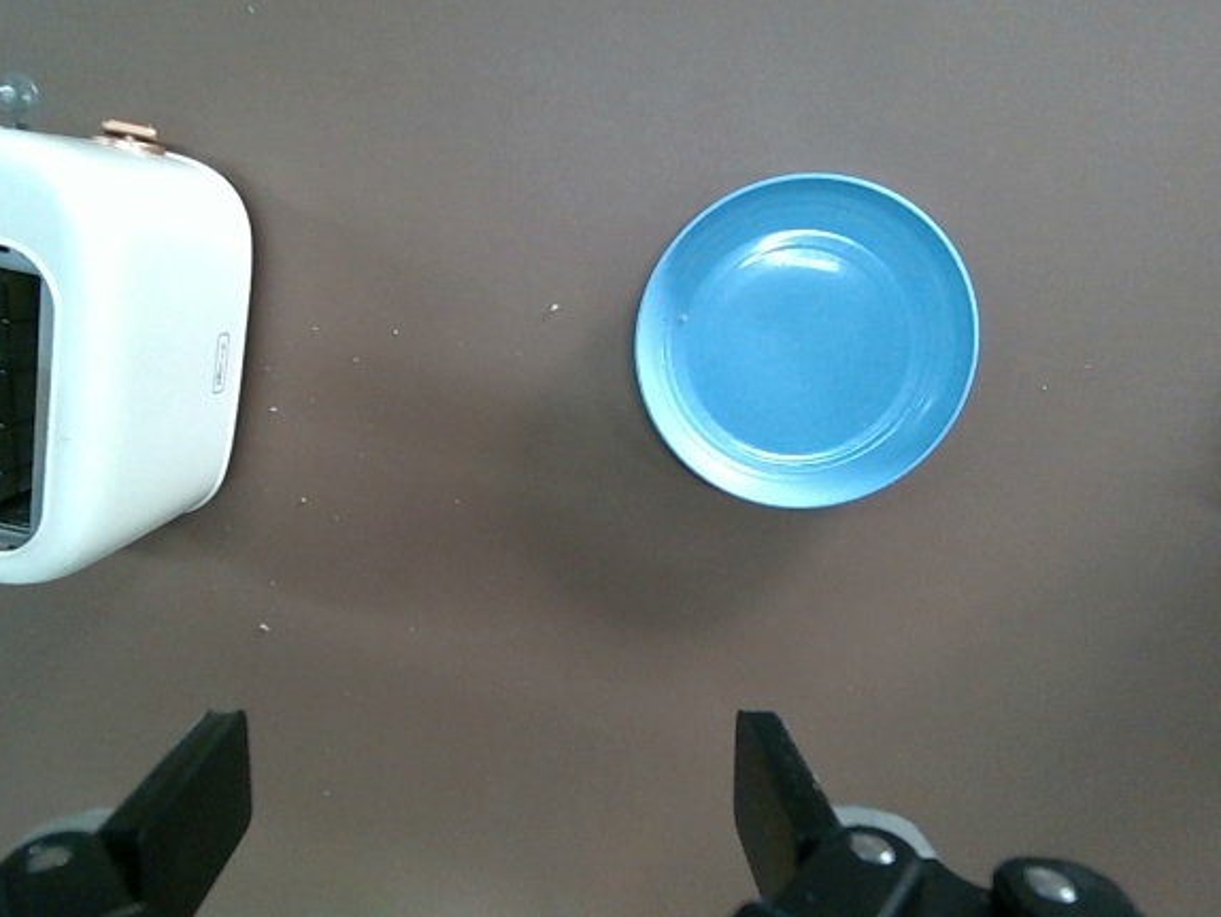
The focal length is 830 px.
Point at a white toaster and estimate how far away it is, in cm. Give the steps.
Position in the image: (94, 256)
Edge pixels: (55, 137), (55, 577)
Apparent size = 577 − 137 = 440 px
Real size ≈ 21.3 cm
Distance = focal length × real size ÷ apparent size = 830 × 21.3 ÷ 440 = 40.2 cm
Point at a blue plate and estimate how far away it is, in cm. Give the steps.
Position in the image: (807, 330)
Edge pixels: (637, 341), (977, 341)
Apparent size = 977 − 637 = 340 px
Real size ≈ 19.6 cm
Distance = focal length × real size ÷ apparent size = 830 × 19.6 ÷ 340 = 47.8 cm
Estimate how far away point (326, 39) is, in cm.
49.8
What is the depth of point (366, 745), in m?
0.594
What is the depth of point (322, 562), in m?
0.568
